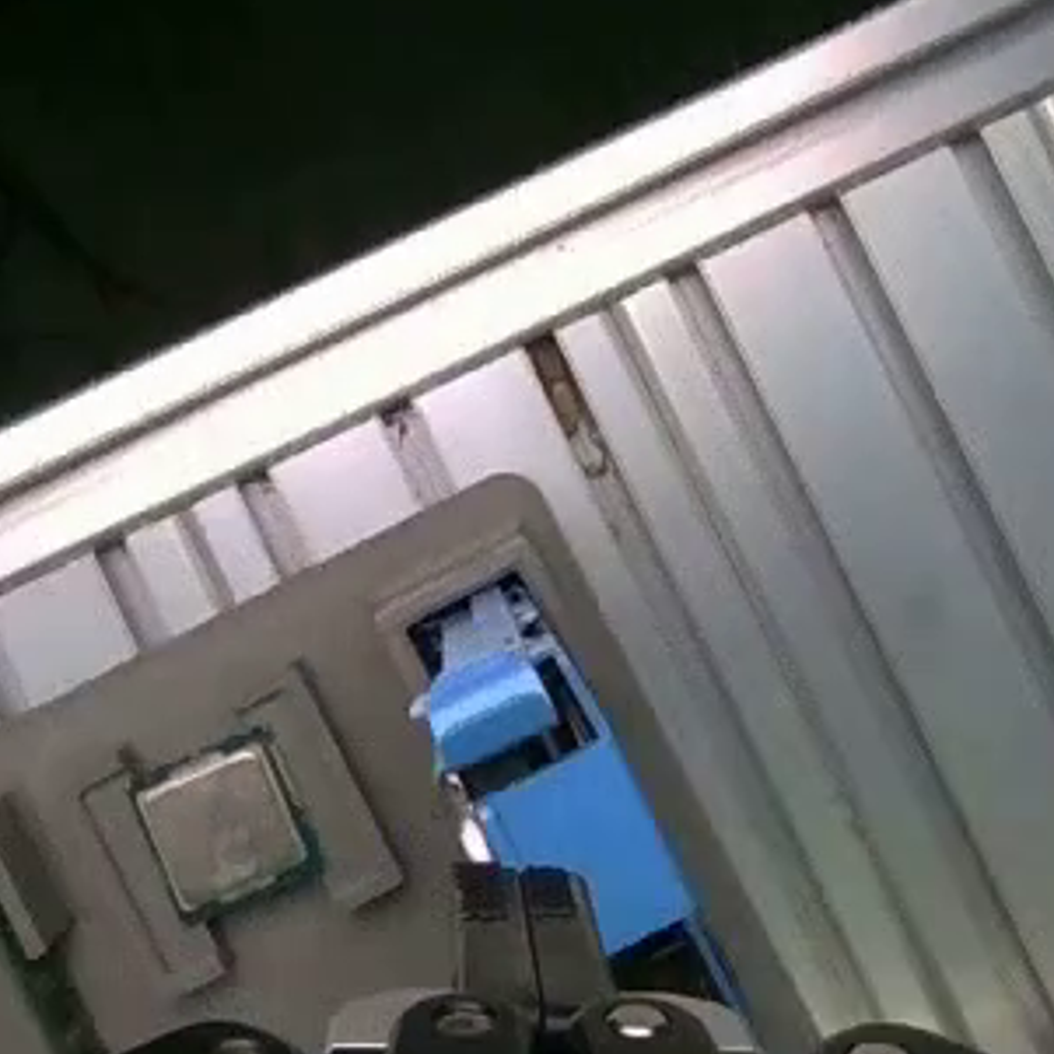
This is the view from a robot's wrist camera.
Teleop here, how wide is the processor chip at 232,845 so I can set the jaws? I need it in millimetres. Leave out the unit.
33
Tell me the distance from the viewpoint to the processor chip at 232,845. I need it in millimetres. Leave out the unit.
324
